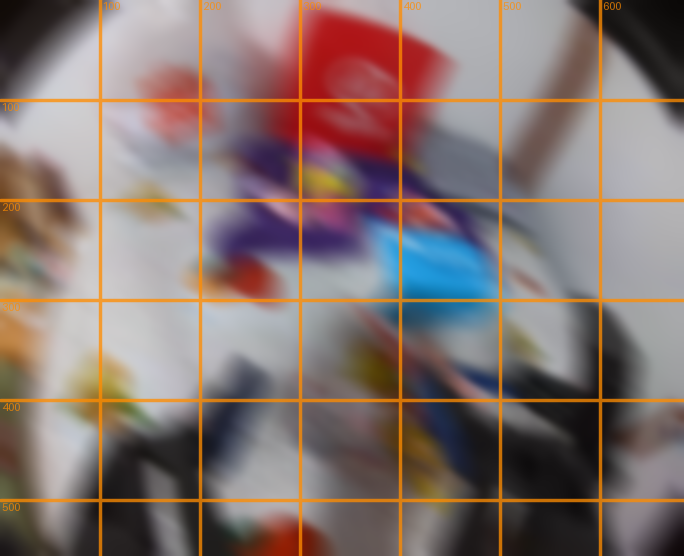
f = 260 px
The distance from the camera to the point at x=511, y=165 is 24 inches.
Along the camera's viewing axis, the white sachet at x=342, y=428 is 7 inches out.
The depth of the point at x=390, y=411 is 8 inches.
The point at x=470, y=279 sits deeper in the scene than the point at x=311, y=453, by 3 inches.
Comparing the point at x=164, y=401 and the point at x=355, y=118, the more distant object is the point at x=355, y=118.
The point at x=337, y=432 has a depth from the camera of 6 inches.
